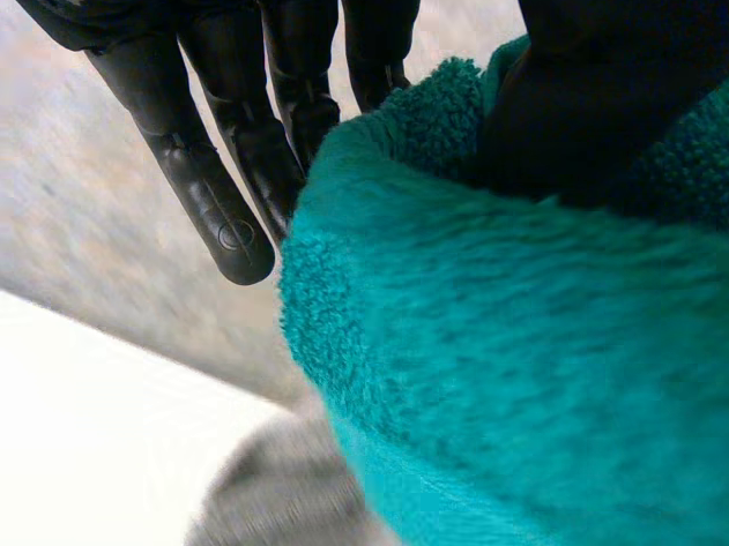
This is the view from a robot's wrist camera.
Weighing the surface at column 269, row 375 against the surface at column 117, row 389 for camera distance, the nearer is the surface at column 117, row 389.
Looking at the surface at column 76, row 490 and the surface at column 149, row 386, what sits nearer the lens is the surface at column 76, row 490.
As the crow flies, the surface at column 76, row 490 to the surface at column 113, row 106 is 0.380 m.
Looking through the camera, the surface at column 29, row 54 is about 0.464 m away.
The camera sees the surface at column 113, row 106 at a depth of 0.479 m.
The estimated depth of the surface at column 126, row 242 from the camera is 0.502 m.
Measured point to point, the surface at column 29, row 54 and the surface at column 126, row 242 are 0.210 m apart.
